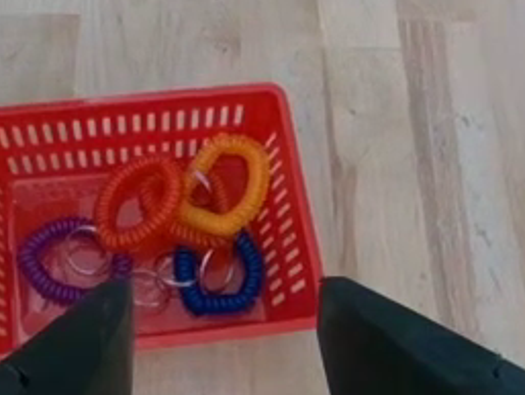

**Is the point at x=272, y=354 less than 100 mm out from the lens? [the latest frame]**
no

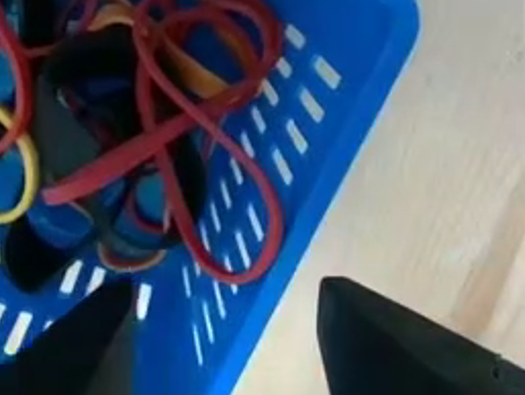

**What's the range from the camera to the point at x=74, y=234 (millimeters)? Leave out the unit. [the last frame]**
159

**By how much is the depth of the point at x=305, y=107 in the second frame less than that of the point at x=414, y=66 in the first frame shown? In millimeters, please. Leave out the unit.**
265

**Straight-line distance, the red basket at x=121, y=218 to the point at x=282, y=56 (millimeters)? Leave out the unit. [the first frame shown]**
137

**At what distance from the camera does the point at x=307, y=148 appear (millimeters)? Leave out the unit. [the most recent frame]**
123

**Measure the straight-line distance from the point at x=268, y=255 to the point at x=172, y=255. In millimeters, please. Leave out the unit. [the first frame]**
47

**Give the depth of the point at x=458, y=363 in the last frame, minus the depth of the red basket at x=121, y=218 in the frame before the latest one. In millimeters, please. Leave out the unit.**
-245

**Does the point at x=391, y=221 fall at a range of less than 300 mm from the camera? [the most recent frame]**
yes

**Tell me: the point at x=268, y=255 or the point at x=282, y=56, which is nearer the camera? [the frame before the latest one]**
point at x=268, y=255

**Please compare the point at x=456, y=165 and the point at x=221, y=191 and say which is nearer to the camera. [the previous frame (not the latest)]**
point at x=221, y=191

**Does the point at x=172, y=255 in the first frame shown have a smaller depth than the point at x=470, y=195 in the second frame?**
no

